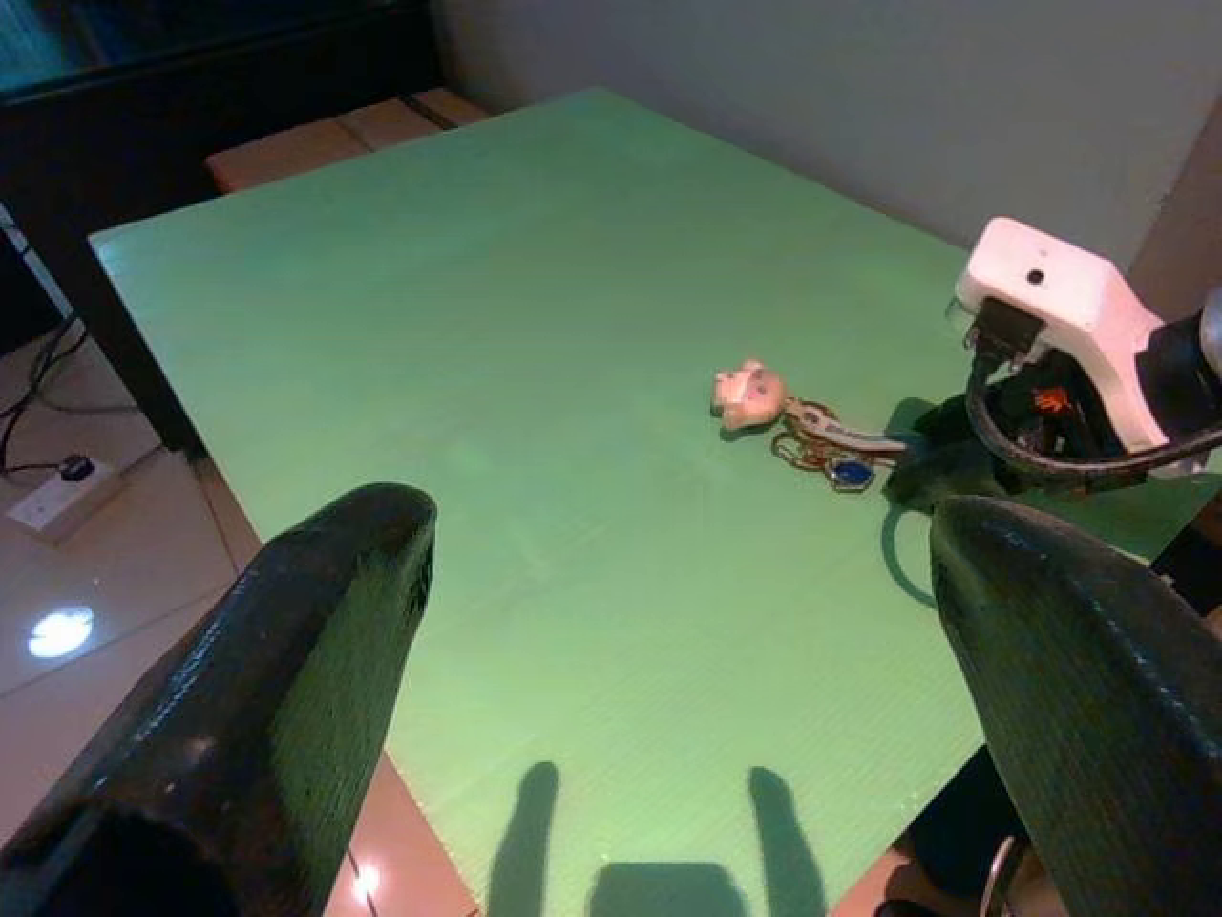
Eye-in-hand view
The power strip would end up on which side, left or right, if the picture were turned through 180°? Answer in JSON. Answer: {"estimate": "right"}
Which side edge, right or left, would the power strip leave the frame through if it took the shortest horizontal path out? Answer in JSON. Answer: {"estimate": "left"}
